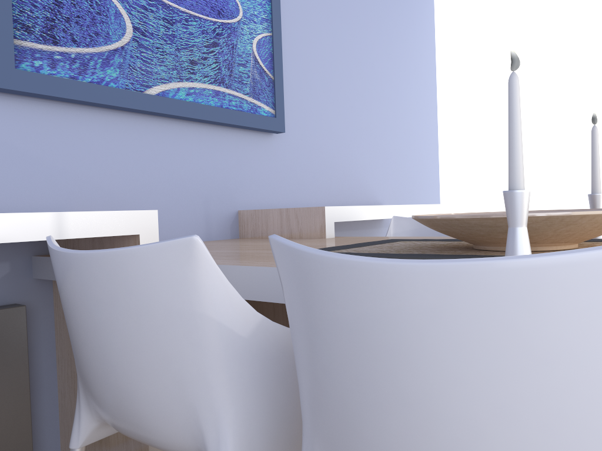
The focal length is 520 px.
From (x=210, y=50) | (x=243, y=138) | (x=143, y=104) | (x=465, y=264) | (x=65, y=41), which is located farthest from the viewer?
(x=243, y=138)

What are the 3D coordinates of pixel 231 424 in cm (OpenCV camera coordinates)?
(-11, 30, 79)

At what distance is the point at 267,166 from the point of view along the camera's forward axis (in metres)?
2.42

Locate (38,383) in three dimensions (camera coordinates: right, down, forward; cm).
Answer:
(-79, 48, 158)

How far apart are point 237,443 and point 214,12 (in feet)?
5.77

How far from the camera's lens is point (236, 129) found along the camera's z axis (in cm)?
226

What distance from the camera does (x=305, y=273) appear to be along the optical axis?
0.59 metres

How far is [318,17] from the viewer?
2.76m

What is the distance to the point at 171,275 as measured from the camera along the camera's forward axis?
76 cm

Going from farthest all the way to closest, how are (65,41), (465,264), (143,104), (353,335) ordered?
1. (143,104)
2. (65,41)
3. (353,335)
4. (465,264)

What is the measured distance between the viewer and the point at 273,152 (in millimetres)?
2453

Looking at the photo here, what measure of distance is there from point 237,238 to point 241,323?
1.45m

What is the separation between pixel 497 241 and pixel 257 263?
0.50 meters

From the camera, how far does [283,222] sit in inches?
82.9

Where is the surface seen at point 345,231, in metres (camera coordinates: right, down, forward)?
(0.25, 0.03, 2.93)

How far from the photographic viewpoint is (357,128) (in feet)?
10.0

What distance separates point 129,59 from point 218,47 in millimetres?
441

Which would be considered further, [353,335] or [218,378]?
[218,378]

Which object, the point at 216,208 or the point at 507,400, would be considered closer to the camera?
the point at 507,400

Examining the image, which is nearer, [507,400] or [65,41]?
[507,400]

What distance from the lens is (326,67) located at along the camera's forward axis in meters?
2.81

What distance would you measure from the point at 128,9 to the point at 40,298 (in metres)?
0.99

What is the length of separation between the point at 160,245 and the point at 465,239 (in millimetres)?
685
